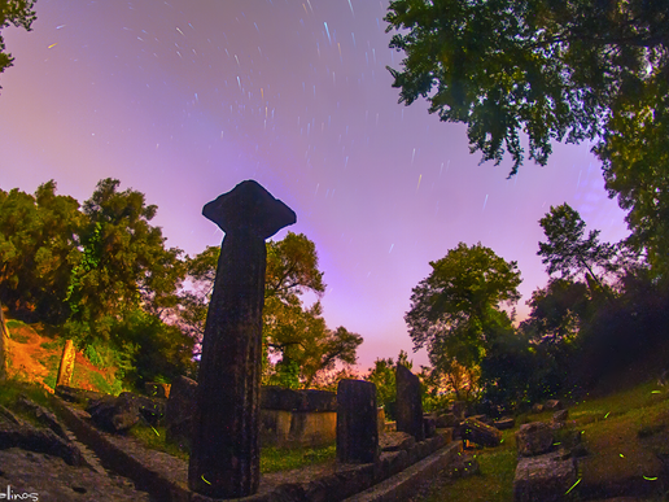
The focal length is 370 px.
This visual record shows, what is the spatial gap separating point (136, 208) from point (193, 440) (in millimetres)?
19090

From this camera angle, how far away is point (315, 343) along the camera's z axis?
23856 mm

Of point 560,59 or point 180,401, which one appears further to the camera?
point 560,59

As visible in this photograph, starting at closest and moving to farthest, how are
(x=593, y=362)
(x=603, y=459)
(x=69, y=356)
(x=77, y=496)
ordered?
(x=77, y=496) → (x=603, y=459) → (x=69, y=356) → (x=593, y=362)

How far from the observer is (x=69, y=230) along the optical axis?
21.1 meters

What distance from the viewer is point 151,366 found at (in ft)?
66.3

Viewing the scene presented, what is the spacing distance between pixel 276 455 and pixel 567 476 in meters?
4.23

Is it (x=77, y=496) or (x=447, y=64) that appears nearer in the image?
(x=77, y=496)

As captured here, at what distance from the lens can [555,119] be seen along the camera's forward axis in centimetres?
1029

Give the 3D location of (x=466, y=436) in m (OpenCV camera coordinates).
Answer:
(4.10, 5.83, 11.75)

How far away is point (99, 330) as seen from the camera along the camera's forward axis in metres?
16.9

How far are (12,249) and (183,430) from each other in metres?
19.8

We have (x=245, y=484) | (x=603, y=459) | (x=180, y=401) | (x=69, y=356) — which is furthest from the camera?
(x=69, y=356)

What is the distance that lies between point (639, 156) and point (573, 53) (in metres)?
5.32

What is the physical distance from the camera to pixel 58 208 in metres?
22.9

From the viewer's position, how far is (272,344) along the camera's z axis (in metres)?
21.4

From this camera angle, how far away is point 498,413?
64.8 ft

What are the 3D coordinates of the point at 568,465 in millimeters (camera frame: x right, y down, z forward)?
(2883, 2651, 4687)

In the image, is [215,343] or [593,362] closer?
[215,343]

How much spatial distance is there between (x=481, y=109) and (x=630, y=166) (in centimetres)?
687

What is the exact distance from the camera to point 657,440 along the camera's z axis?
192 inches

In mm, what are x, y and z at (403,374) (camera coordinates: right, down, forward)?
(1817, 3280, 9858)

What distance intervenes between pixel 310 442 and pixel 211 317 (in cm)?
477
